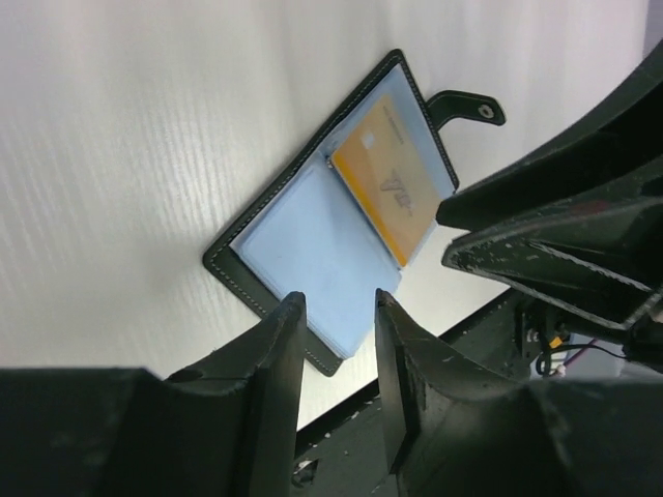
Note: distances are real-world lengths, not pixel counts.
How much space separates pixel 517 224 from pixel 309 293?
0.10 m

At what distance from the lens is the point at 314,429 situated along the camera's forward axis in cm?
23.4

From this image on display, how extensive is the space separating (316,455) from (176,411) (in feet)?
0.71

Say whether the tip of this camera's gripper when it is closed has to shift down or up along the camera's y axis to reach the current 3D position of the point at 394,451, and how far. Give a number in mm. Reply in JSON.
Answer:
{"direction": "down", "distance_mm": 30}

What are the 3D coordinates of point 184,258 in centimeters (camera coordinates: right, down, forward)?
(-6.2, 0.4, 16.6)

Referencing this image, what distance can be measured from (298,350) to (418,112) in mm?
170

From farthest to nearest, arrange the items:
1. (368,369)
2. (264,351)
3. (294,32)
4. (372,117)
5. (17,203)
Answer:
(368,369), (372,117), (294,32), (17,203), (264,351)

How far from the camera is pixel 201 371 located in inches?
3.02

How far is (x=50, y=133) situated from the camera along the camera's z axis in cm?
13.0

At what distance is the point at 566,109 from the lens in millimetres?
392

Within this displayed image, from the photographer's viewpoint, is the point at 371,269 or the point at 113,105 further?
the point at 371,269

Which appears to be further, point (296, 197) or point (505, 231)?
point (296, 197)

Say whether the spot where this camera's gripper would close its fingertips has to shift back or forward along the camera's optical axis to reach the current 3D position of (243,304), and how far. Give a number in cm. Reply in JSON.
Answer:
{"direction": "forward", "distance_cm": 3.8}

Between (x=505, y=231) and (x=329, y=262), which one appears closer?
(x=505, y=231)

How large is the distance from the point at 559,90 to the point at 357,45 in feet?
0.87

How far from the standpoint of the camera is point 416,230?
250 mm

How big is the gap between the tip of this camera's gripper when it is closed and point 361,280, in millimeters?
76

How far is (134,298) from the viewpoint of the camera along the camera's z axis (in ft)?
0.51

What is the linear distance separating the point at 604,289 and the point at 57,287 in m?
0.21

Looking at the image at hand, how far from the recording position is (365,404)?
25.8cm

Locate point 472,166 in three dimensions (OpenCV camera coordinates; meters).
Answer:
(0.101, -0.061, 0.299)

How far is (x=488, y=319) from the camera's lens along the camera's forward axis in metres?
0.35

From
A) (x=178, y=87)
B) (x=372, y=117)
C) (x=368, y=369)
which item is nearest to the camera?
(x=178, y=87)

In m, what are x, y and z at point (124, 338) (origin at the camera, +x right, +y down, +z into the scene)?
(-0.082, 0.034, 0.156)

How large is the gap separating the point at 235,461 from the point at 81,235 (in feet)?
0.37

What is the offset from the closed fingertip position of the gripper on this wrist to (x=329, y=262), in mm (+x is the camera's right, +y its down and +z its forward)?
(-4, -12, 58)

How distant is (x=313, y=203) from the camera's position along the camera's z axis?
19.5 cm
